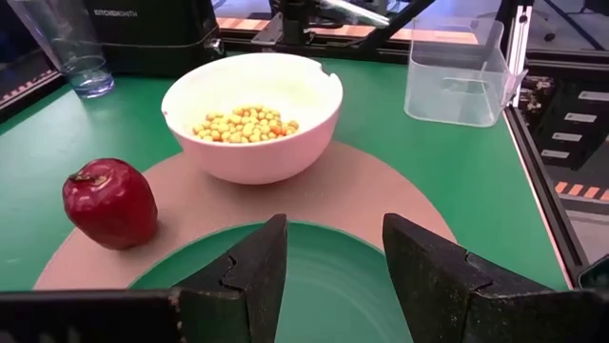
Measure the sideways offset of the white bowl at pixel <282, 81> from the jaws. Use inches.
1.7 inches to the left.
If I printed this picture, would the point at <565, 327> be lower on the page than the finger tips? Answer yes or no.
Yes.
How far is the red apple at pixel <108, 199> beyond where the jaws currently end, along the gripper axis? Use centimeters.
12.5 centimeters.
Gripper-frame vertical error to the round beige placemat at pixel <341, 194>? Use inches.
Move the gripper 3.2 inches down.
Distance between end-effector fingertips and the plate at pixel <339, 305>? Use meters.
Something like 0.151 meters.
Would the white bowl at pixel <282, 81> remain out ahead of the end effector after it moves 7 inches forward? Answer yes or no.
Yes.
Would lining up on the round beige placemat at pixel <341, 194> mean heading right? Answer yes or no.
Yes.
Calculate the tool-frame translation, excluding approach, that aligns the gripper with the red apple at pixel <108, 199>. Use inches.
It's 6.7 inches to the left and 1.8 inches down.
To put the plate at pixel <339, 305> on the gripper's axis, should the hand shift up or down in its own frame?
For pointing at the plate at pixel <339, 305>, the required vertical shift in the tool frame is down.
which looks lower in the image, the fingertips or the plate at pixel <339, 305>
In the image, the plate at pixel <339, 305> appears lower than the fingertips.
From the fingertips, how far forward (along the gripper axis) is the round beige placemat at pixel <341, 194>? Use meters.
0.216 meters from the fingertips.
